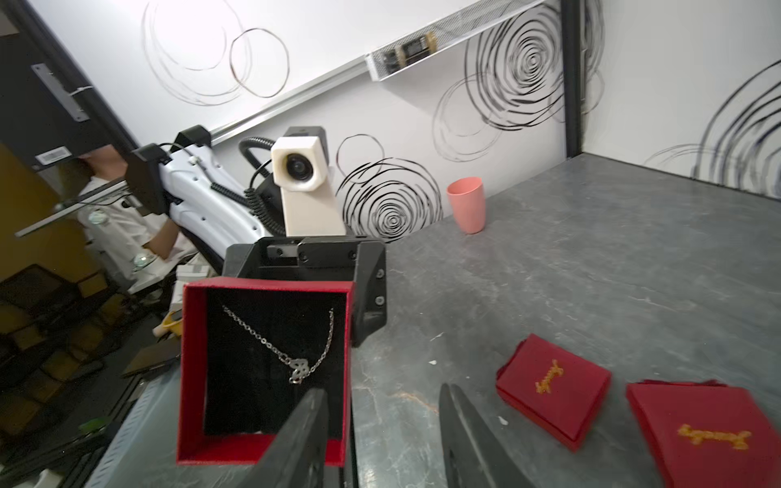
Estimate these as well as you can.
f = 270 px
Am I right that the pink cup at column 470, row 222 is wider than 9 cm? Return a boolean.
false
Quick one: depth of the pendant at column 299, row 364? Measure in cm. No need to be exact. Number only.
15
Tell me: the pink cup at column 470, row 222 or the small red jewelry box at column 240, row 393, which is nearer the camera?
small red jewelry box
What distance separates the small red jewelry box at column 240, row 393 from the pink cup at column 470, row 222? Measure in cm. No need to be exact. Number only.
55
